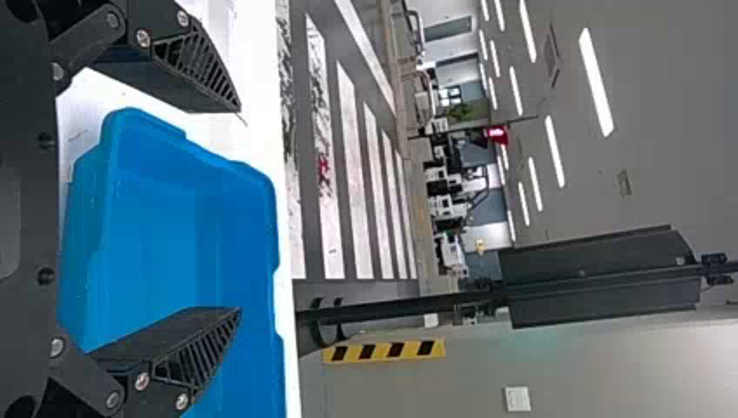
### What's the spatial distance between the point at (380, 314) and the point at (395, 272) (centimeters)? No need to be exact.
~336cm

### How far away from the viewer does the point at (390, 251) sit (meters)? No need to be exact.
~4.92m

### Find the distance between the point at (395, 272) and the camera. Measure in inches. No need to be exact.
~198in

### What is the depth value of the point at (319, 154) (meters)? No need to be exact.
~3.01m

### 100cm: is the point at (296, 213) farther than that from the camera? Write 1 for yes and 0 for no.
1

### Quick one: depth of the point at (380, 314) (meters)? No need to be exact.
~1.70m

